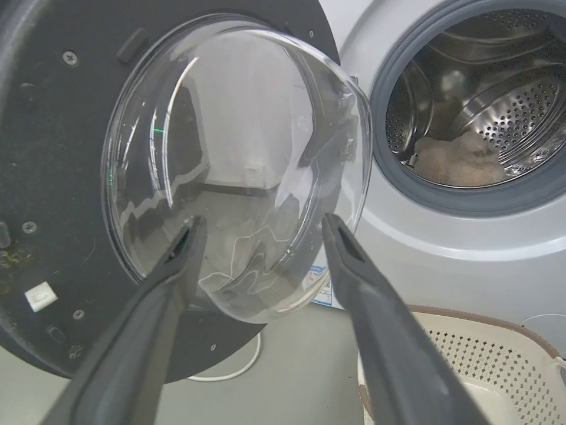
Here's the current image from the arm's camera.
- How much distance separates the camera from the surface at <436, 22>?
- 396mm
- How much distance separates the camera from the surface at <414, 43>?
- 417mm
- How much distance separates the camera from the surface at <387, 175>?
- 530mm
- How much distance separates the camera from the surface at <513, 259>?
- 507mm
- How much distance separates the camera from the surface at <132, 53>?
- 193mm
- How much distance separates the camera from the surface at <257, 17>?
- 265mm
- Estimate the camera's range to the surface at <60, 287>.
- 193mm
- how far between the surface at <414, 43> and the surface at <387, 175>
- 212mm
